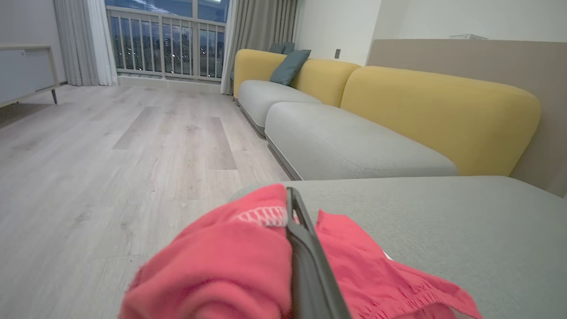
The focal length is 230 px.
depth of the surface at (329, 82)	210 cm
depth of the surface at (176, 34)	362 cm
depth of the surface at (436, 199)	62 cm
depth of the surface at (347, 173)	86 cm
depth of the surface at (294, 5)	376 cm
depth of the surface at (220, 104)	311 cm
